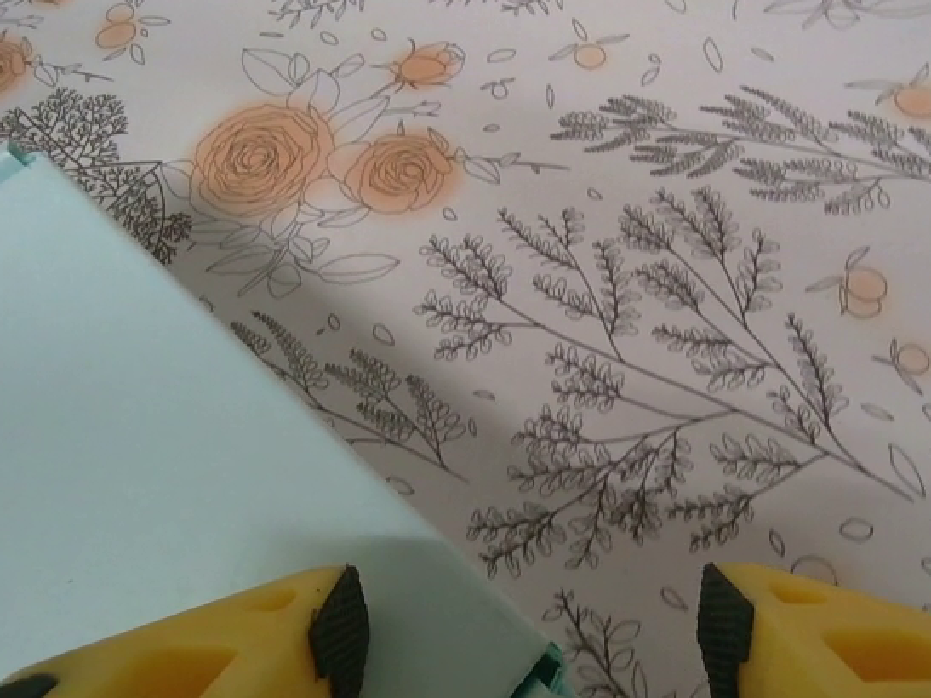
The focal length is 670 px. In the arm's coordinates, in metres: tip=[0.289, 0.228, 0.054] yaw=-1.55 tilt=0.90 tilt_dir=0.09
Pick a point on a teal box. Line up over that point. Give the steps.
Teal box: pixel (155, 479)
Where the gripper would land: (550, 617)
Offset right in the image ≈ -0.061 m
Offset up in the image ≈ 0.018 m
Image right, in the arm's axes = (cos(yaw), sin(yaw)) = (cos(-1.55), sin(-1.55)) = (0.021, -1.000)
Image up, in the arm's axes = (-sin(yaw), cos(yaw)) = (1.000, 0.021)
Move = offset right · image right + offset up · image up = -0.061 · (0.021, -1.000) + 0.018 · (1.000, 0.021) = (0.017, 0.061) m
Target = tip + move = (0.289, 0.228) + (0.017, 0.061) = (0.306, 0.289) m
Length of the move = √(0.017² + 0.061²) = 0.063 m
Lined up already (within 0.02 m)? 0.063 ≥ 0.02, so no
